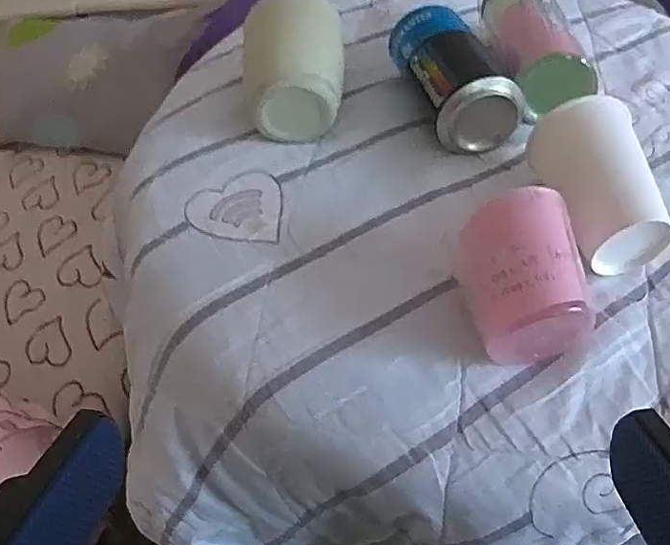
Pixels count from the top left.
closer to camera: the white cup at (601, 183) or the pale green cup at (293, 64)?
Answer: white cup
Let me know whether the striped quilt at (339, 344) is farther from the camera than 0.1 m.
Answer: Yep.
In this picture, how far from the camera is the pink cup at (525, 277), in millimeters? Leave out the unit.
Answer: 255
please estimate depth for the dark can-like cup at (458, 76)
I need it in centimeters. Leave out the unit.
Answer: 35.4
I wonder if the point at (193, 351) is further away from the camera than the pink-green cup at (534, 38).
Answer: Nope.
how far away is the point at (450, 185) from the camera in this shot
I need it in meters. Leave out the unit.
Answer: 0.368
